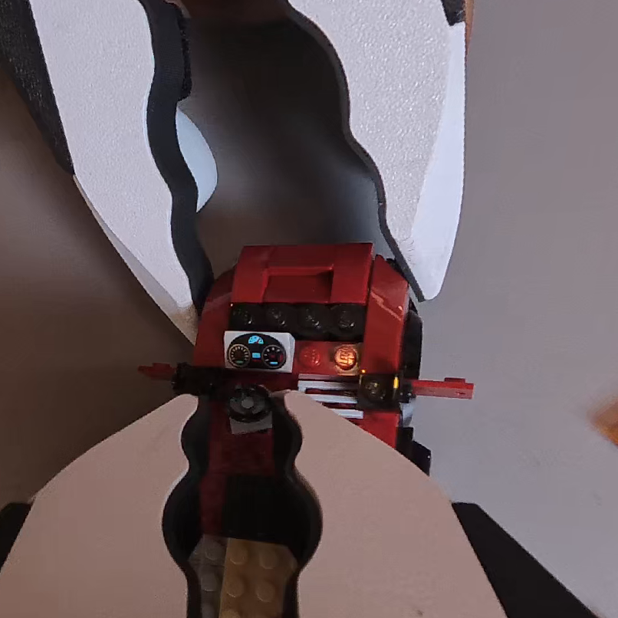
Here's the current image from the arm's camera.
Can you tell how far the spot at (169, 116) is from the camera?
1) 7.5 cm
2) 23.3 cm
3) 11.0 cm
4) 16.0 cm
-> 4)
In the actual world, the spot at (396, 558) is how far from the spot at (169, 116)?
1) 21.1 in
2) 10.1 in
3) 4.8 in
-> 3)
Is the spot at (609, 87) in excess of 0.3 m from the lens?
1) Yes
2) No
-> 2)
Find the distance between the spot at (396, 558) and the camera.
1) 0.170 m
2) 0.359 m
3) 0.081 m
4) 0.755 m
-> 3)
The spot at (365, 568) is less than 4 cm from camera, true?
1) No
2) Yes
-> 1)
